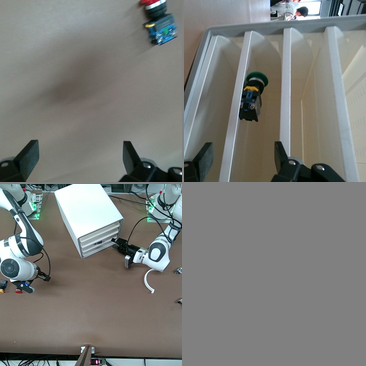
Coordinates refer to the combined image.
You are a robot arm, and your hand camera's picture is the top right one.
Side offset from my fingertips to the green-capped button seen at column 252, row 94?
right by 0.9 cm
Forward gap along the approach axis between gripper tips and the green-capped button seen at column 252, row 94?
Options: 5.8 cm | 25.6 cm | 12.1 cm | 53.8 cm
5.8 cm
